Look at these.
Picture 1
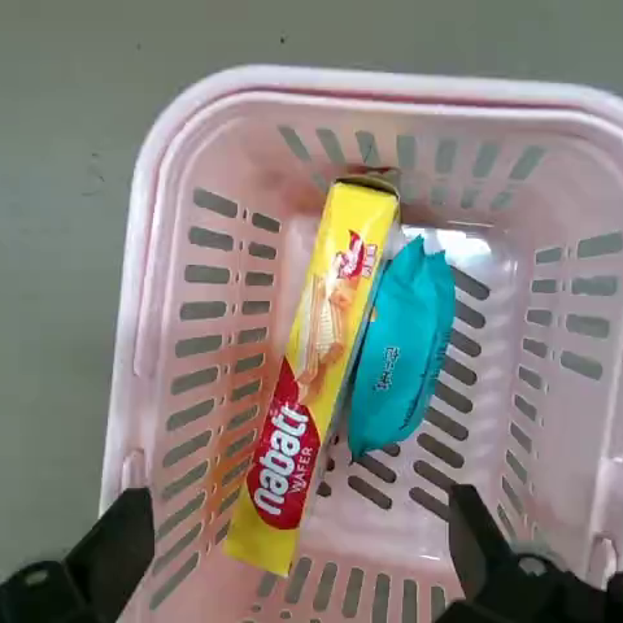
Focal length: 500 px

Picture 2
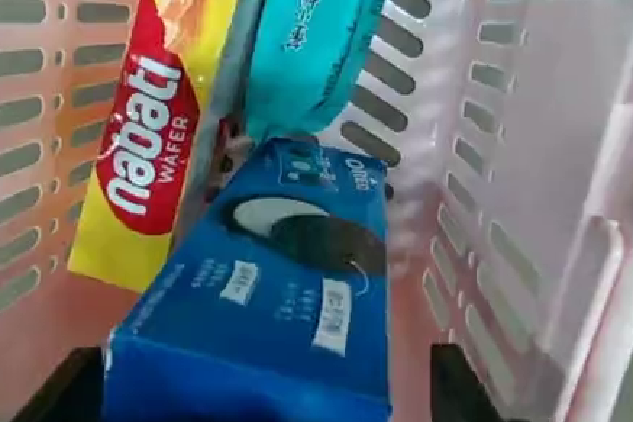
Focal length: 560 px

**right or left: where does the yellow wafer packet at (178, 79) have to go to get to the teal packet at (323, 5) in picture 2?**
right

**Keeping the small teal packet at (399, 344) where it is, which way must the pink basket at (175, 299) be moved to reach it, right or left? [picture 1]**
right

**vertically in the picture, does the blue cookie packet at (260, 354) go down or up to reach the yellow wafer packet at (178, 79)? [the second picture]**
up

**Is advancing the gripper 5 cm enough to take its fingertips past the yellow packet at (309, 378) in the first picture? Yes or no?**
no

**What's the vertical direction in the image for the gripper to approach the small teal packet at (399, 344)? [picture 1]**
up

